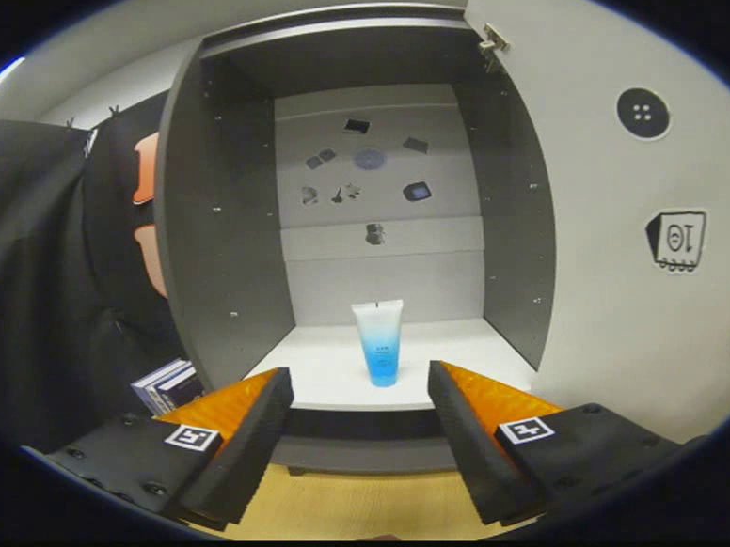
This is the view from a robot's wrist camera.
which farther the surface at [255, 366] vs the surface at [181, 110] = surface at [255, 366]
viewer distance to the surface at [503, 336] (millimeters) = 463
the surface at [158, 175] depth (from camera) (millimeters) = 257
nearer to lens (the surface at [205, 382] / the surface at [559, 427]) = surface at [559, 427]
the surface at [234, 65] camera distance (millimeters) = 344
